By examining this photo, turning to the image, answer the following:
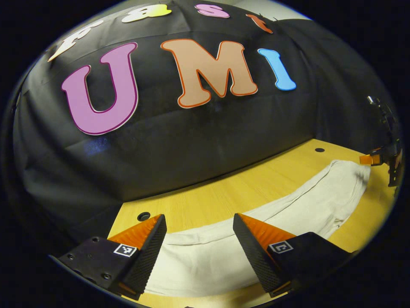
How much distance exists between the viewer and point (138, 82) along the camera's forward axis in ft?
1.007

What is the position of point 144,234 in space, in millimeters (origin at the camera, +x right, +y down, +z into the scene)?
(-50, 76, 87)

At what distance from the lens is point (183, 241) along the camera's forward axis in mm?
266

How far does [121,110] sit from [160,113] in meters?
0.120

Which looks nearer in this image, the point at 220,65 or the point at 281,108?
the point at 220,65

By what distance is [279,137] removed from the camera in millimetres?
551

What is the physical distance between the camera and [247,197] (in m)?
0.397

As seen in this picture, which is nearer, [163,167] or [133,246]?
[133,246]

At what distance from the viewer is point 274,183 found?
42.4cm

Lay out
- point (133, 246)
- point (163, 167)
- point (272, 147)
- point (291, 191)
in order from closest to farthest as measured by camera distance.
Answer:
point (133, 246)
point (291, 191)
point (163, 167)
point (272, 147)

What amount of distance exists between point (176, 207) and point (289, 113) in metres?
0.661

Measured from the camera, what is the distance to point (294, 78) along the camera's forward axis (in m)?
0.479

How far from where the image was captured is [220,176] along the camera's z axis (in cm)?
56.3

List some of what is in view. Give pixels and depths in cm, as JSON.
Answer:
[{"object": "pale yellow wooden table", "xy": [226, 194], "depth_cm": 44.6}]

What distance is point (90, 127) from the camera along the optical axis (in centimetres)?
30.4

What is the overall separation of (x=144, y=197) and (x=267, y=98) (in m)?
0.684

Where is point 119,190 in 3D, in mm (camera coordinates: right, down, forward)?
(-331, 158, 438)

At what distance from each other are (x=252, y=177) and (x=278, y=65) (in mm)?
596
